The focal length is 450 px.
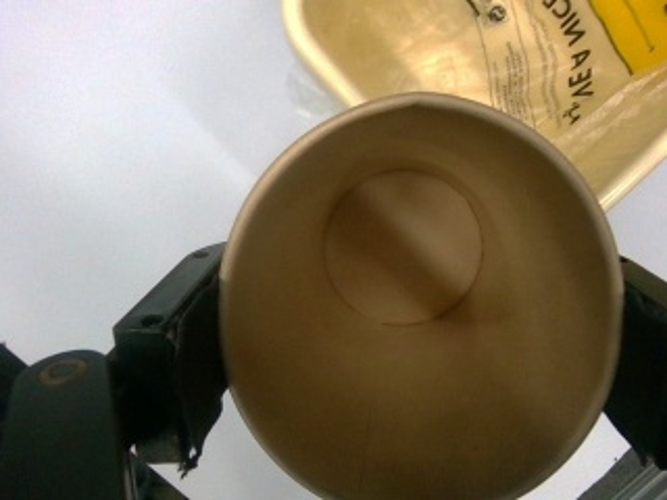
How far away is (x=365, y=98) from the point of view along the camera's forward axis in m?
0.176

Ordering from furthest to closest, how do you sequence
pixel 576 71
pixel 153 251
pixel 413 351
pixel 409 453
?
pixel 153 251
pixel 576 71
pixel 413 351
pixel 409 453

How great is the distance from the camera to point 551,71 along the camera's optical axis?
28.8 cm

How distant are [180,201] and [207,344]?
0.875ft

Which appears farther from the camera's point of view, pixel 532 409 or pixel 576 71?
pixel 576 71

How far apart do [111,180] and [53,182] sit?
0.041m

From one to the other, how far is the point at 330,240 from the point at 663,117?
149mm

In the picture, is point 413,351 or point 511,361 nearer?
point 511,361

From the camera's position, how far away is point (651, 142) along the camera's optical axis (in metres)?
0.176

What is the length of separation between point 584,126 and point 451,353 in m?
0.143

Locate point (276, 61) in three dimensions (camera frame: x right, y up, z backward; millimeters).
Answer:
(-39, 130, -314)

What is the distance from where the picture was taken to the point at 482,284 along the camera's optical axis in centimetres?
14.7

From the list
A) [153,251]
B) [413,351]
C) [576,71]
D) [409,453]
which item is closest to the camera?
[409,453]

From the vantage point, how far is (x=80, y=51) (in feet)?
1.037

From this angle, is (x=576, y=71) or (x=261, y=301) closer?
(x=261, y=301)

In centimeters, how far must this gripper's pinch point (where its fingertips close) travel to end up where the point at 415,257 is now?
5.0

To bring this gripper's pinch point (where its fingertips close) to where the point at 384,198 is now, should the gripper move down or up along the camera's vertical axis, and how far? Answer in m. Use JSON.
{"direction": "up", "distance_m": 0.026}

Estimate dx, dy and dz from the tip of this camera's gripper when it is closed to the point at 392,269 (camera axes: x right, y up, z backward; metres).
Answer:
(0.007, 0.001, -0.049)

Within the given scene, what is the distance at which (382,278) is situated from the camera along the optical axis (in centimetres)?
16.2

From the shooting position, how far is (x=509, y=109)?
11.94 inches

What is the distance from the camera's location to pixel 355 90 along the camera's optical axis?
17.6 cm

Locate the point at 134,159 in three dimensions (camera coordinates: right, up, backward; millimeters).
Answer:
(-139, 64, -324)

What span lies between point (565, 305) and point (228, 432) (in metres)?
0.314

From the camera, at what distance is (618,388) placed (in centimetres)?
8.0

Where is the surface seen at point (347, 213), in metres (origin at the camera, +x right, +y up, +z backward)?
(0.005, 0.013, -0.160)

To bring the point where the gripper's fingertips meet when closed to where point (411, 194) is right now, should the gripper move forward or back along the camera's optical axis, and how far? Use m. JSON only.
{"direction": "forward", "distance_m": 0.041}

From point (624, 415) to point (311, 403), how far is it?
0.059m
